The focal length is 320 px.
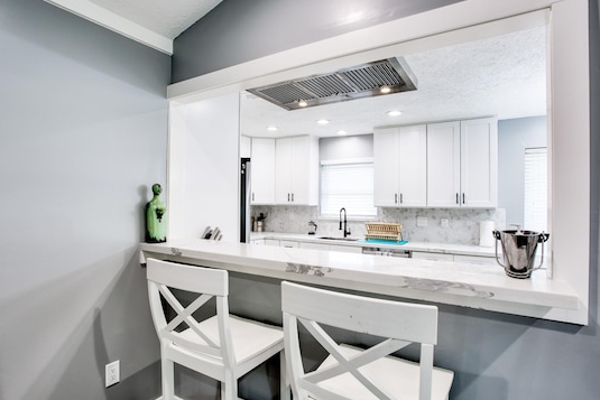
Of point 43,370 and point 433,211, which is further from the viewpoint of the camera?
point 433,211

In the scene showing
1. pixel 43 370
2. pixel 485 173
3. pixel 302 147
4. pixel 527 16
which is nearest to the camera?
pixel 527 16

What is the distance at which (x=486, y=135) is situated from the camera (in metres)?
3.60

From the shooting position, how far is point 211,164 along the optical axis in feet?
8.06

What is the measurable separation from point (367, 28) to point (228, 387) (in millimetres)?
1583

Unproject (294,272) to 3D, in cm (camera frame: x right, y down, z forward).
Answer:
(-3, 32, 138)

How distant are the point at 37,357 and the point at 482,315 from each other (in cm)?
196

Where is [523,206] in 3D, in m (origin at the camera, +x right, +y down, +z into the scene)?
(2.51, 0.08, 3.70)

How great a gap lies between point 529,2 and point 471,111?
2.55 metres

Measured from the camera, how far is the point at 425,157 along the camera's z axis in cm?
388

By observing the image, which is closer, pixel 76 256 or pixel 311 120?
pixel 76 256

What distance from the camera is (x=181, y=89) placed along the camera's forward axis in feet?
6.58

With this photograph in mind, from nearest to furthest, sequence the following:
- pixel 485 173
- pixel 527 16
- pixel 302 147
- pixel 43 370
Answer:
1. pixel 527 16
2. pixel 43 370
3. pixel 485 173
4. pixel 302 147

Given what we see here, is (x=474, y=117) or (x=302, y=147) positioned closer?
(x=474, y=117)

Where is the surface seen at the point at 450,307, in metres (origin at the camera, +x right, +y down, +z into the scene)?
(0.55, 0.40, 1.18)

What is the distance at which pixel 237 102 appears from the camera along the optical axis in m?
2.76

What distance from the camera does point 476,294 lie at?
102 centimetres

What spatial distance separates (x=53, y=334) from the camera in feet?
4.95

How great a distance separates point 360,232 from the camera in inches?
183

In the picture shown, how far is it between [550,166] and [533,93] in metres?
2.35

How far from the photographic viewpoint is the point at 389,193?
13.4ft

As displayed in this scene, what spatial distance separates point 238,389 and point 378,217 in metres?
3.22

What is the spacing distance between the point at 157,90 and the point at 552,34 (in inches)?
77.9
